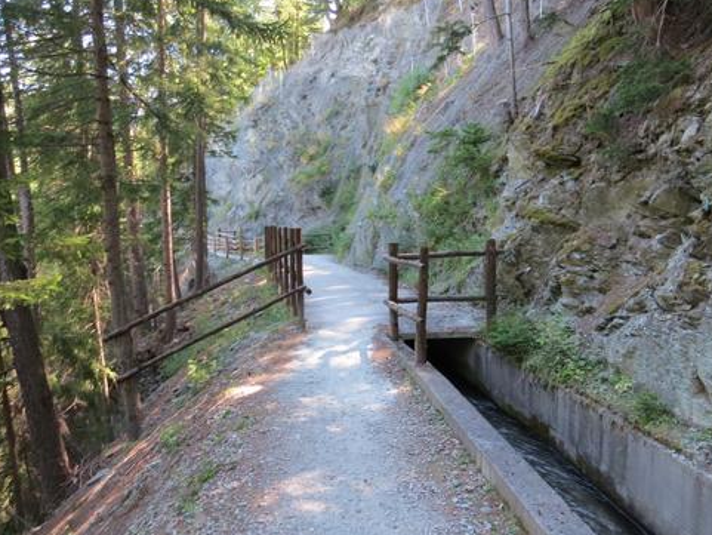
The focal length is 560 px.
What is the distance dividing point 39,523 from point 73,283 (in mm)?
3825

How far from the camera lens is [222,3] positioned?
324 inches

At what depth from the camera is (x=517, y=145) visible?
10331mm

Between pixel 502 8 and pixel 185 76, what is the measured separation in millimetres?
14429

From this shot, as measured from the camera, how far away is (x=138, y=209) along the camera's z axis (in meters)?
14.8

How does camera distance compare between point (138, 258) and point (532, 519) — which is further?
point (138, 258)

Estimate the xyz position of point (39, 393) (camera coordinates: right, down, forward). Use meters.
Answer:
(-4.43, 1.75, 7.85)

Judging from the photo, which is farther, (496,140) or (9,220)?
(496,140)

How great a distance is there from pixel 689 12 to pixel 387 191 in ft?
37.6

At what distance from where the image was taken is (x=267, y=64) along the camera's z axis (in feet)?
126

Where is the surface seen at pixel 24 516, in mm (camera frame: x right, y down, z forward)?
(-5866, 4390, 9993)

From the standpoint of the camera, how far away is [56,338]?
9388 mm

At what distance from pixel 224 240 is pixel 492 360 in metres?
24.9

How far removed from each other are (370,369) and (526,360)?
204cm

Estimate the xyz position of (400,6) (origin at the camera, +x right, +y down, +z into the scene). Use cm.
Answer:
(235, -1381, 2934)

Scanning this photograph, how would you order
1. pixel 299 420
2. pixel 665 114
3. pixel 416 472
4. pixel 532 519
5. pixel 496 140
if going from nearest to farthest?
pixel 532 519
pixel 416 472
pixel 299 420
pixel 665 114
pixel 496 140

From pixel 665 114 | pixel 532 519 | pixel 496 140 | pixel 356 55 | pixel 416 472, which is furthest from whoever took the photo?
pixel 356 55

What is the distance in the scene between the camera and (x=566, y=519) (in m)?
3.69

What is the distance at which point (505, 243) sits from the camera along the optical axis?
9.30m

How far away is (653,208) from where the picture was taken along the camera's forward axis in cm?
681

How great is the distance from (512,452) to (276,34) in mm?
7066

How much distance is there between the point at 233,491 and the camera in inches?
186

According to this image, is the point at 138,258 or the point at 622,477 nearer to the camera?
the point at 622,477
